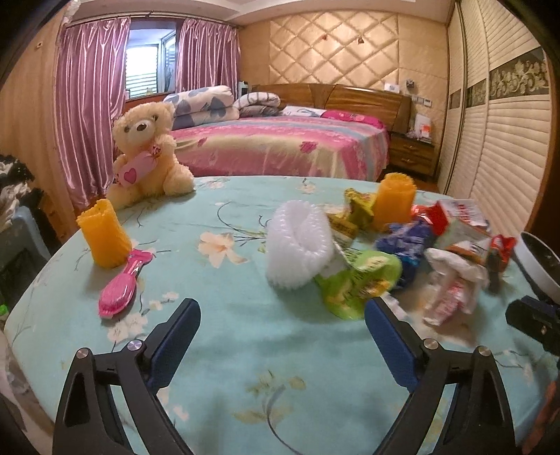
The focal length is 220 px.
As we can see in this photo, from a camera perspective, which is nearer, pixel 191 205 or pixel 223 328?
pixel 223 328

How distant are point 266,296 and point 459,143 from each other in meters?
2.120

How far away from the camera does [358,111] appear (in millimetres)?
2022

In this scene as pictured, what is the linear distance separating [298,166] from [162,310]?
0.558 metres

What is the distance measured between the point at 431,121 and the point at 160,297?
8.624 feet

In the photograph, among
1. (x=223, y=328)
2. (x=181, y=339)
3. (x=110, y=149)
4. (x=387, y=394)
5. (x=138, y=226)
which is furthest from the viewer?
(x=110, y=149)

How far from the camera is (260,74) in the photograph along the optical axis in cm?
240.6

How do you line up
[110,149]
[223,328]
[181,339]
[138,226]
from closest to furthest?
[181,339], [223,328], [138,226], [110,149]

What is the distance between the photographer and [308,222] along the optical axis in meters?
0.216

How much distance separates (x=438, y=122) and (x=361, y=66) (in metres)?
1.046

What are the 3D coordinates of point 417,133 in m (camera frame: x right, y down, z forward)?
(1.398, -1.150, 1.804)

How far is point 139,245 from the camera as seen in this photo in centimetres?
27.1

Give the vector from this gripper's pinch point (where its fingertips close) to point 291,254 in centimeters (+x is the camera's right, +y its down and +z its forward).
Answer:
(0.5, -2.4, 5.2)

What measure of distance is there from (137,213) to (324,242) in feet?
1.204

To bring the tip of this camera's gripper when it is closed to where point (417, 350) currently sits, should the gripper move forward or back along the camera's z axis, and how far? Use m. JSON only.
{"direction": "back", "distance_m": 0.066}

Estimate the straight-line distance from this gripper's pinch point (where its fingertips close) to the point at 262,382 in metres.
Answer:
0.068

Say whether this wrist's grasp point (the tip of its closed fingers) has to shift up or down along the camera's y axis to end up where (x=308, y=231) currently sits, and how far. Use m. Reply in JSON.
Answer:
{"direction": "up", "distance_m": 0.044}

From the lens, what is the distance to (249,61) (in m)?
2.377

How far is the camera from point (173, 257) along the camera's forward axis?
0.834 feet

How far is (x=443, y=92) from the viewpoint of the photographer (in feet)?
4.765

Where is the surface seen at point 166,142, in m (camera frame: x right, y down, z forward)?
(-0.250, -0.209, 0.376)

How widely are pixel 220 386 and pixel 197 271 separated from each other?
140 millimetres

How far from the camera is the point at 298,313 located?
193 millimetres

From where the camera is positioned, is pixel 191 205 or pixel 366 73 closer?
pixel 191 205

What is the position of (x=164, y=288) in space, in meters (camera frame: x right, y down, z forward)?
(-0.130, 0.051, 0.208)

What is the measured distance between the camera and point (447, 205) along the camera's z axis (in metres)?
0.230

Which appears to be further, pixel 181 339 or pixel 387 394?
pixel 387 394
